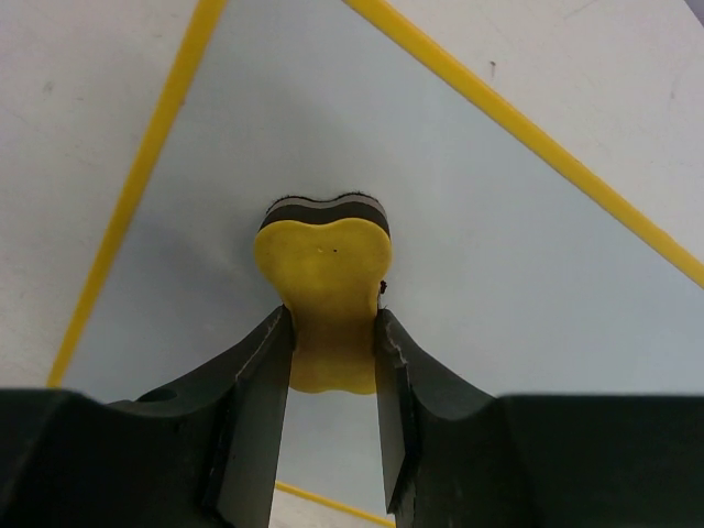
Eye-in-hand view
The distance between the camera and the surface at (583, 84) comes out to 12.4 inches.
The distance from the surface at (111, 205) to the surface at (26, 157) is 1.7 inches.
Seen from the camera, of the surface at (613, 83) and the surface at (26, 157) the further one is the surface at (613, 83).
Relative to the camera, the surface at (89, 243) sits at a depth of 8.5 inches.
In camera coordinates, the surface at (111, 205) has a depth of 8.6 inches.
